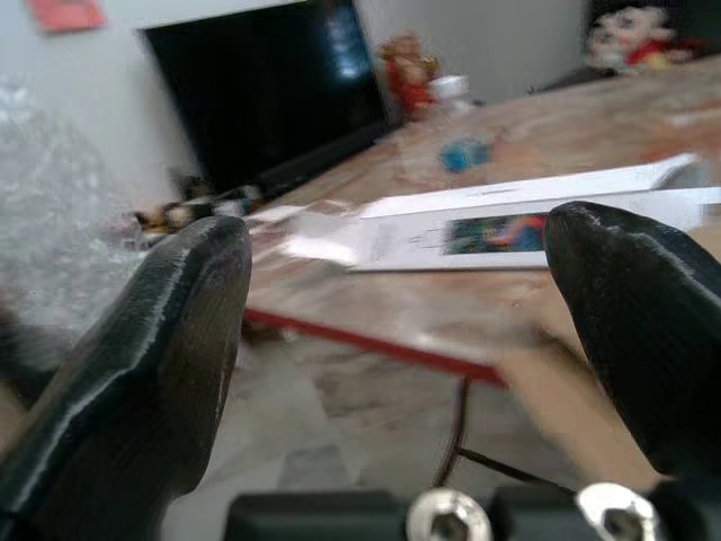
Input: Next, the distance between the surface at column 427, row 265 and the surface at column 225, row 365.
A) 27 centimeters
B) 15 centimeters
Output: A) 27 centimeters
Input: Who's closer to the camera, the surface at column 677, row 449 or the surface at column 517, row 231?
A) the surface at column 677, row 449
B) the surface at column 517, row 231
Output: A) the surface at column 677, row 449
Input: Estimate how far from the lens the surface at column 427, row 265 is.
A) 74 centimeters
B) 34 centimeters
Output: B) 34 centimeters
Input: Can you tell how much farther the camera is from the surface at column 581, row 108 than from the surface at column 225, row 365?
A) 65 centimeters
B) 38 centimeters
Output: A) 65 centimeters
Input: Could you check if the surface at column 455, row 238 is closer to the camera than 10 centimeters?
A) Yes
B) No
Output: B) No
